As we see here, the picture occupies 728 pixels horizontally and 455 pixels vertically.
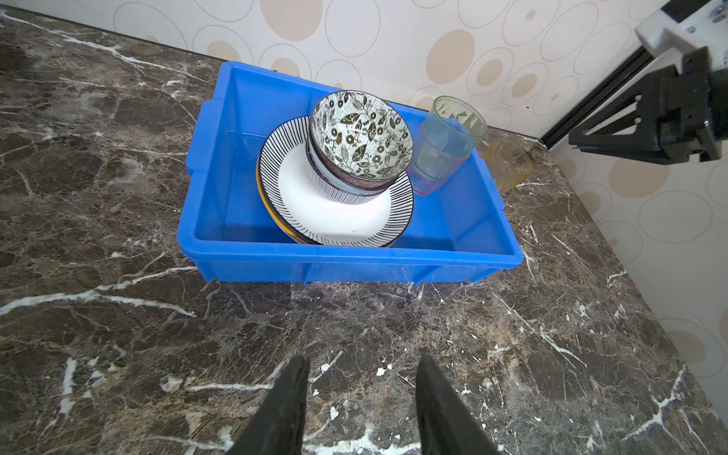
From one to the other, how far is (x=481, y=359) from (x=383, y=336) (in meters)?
0.14

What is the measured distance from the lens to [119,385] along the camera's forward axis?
216mm

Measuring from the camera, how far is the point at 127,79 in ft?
1.21

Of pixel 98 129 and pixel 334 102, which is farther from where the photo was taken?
pixel 98 129

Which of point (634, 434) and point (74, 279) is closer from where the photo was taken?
point (74, 279)

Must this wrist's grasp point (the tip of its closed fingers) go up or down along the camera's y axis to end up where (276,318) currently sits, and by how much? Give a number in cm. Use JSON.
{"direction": "down", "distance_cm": 4.2}

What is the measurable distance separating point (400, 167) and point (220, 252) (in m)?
0.19

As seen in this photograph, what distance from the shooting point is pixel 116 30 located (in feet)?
1.40

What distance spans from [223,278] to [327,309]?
117 mm

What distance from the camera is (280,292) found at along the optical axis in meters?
0.29

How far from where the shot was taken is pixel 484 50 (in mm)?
554

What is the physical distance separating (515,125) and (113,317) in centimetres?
90.4

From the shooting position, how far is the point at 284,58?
504mm

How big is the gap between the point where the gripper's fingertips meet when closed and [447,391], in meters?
0.03

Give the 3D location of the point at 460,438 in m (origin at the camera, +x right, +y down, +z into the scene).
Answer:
(0.024, 0.047, 0.061)

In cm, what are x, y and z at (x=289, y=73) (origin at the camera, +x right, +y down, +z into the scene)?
(-14.7, -29.7, 52.6)

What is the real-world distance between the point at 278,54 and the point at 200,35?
0.435 ft

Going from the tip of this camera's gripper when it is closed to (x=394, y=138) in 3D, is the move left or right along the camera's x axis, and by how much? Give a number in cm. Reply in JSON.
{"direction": "right", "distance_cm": 4.2}

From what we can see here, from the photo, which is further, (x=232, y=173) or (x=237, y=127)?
(x=237, y=127)

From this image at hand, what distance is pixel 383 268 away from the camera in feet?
0.97

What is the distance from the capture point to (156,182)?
310 mm

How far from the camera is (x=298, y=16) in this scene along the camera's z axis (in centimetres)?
45.6

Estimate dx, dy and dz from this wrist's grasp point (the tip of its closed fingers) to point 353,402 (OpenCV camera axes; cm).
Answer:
(-0.7, 11.9, 17.2)

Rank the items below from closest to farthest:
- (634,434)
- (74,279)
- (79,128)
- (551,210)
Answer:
(74,279)
(79,128)
(634,434)
(551,210)

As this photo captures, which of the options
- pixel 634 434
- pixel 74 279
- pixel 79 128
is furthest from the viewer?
pixel 634 434

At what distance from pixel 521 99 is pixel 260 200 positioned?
700mm

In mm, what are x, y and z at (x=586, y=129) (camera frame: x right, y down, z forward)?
(258, -106, 292)
